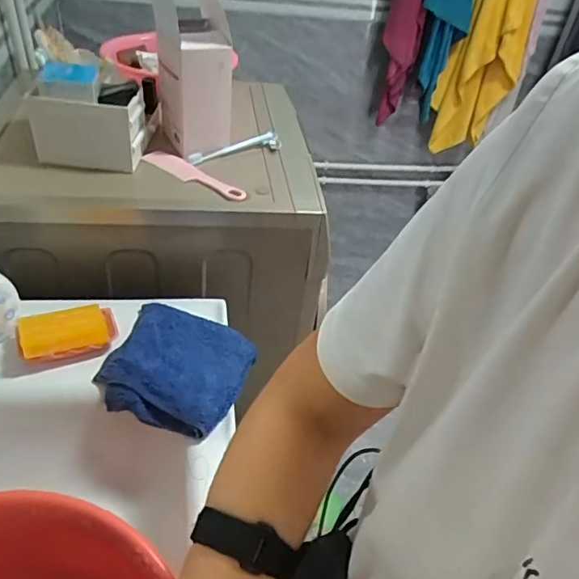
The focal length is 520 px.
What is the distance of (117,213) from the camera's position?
80.9 cm

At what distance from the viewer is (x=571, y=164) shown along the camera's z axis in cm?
22.1

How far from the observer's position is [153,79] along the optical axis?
99.2 cm

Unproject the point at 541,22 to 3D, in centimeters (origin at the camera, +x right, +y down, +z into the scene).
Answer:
(99.0, -105.0, 213.2)

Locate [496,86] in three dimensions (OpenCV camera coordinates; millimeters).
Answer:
(844, -830, 2202)

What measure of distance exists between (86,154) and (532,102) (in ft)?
2.494

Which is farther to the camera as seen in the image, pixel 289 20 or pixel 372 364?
pixel 289 20

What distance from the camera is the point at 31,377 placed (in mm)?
686

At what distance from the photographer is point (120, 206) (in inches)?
32.02

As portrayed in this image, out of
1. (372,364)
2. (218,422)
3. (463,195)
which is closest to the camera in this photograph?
(463,195)

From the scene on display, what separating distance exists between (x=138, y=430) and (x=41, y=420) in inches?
5.03

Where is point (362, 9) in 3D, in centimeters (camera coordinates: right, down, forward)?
(29.1, -112.0, 215.6)

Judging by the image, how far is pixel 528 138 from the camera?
23.9cm

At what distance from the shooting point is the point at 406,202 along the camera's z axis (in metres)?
2.595

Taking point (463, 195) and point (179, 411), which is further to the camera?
point (179, 411)

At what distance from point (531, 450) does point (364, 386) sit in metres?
0.108

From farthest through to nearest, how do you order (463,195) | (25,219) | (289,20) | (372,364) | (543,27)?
(543,27), (289,20), (25,219), (372,364), (463,195)

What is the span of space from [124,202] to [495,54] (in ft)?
6.004

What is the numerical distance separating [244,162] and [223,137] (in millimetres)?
59

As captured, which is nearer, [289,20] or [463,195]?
[463,195]

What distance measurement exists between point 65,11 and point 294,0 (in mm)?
774

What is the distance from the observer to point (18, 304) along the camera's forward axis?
2.379ft

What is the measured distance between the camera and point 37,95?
77.7 centimetres
